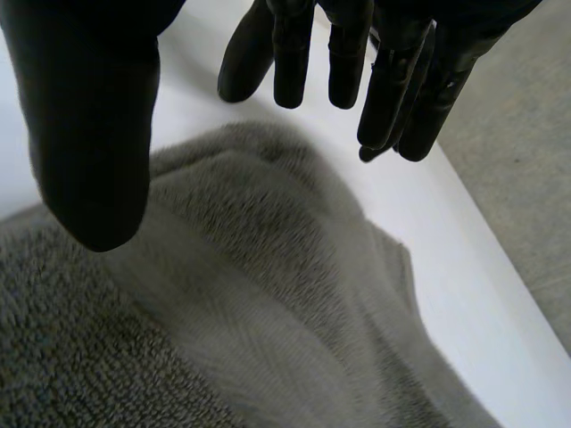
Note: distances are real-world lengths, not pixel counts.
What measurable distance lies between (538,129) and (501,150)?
0.213ft

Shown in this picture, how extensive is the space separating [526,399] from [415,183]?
0.285 meters

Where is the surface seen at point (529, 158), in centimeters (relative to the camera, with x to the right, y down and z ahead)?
(44.5, -9.5, 62.7)

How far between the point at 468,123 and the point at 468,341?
1.729 ft

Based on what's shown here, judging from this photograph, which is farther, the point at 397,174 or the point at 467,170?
the point at 467,170

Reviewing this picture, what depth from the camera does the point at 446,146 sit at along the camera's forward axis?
2.462 feet

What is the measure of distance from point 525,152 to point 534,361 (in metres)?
0.377

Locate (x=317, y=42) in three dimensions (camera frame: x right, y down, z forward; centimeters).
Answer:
(5.8, -28.2, 58.4)

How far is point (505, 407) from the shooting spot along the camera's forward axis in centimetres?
32.4

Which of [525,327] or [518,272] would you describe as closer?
[525,327]

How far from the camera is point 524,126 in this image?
0.642 meters

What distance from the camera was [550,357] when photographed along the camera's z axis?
0.478 m

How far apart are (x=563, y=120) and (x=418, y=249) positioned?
435 millimetres

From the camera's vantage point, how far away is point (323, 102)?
451 millimetres

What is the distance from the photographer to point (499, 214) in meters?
0.647

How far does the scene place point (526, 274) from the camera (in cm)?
59.7

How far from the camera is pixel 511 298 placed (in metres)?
0.510

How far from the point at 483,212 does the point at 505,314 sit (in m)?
0.265

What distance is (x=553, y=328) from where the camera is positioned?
0.555m

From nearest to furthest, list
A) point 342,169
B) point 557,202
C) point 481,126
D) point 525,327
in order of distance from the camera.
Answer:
point 342,169 < point 525,327 < point 557,202 < point 481,126

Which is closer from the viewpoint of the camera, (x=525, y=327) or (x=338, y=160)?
(x=338, y=160)

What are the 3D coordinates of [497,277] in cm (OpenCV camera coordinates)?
(32.0, 9.9, 51.9)

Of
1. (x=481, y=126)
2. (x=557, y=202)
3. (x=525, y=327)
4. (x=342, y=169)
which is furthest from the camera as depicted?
(x=481, y=126)
